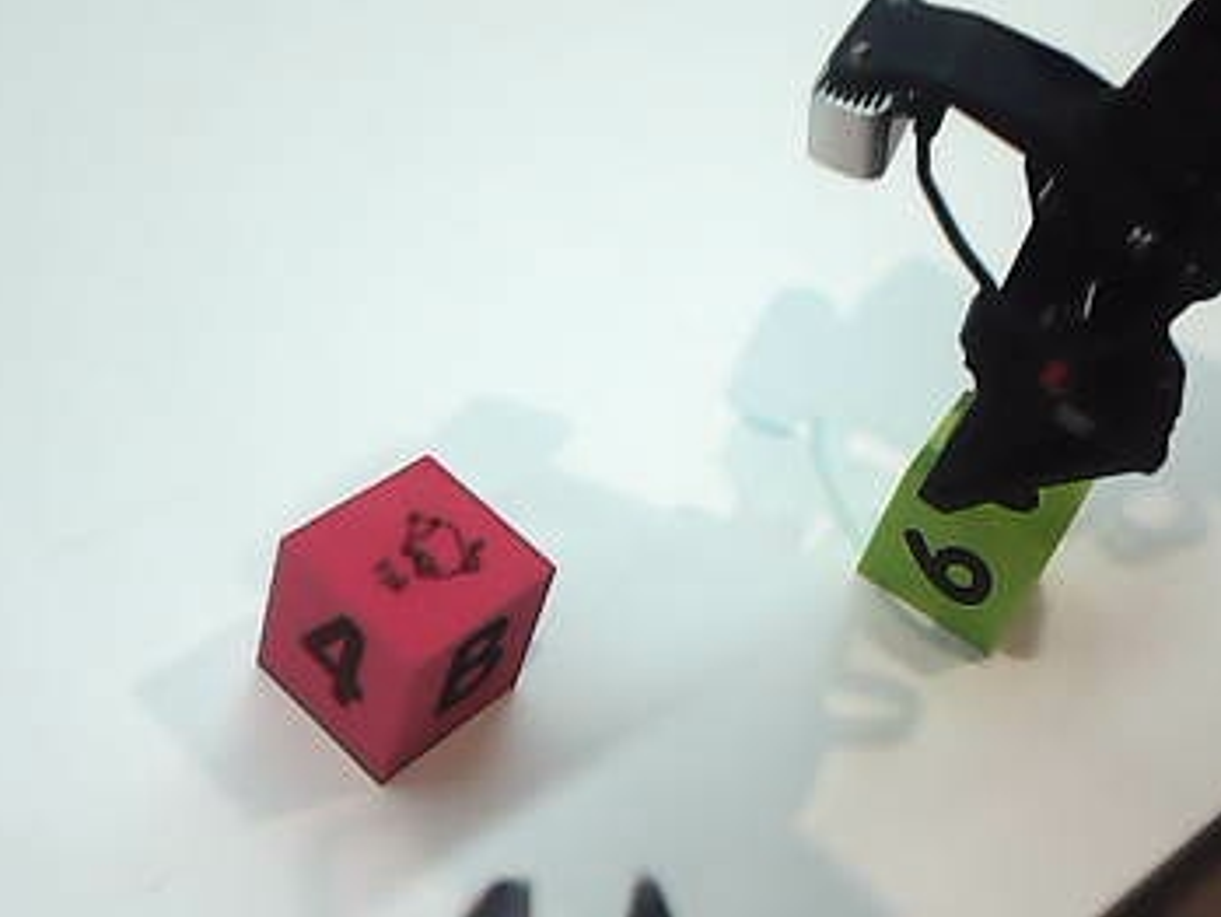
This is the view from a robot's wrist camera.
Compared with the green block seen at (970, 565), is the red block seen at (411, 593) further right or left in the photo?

left

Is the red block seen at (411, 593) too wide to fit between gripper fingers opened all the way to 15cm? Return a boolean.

false

